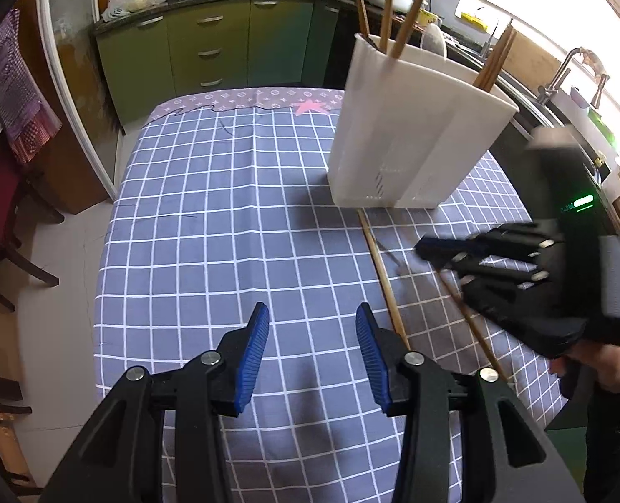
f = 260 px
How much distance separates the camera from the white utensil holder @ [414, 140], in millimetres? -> About 174 mm
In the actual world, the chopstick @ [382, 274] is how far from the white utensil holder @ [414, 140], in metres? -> About 0.117 m
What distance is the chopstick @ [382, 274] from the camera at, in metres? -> About 0.220 m
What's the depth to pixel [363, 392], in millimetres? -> About 174 mm
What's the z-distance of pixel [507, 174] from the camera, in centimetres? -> About 63.2 cm
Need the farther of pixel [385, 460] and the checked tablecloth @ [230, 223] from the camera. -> The checked tablecloth @ [230, 223]
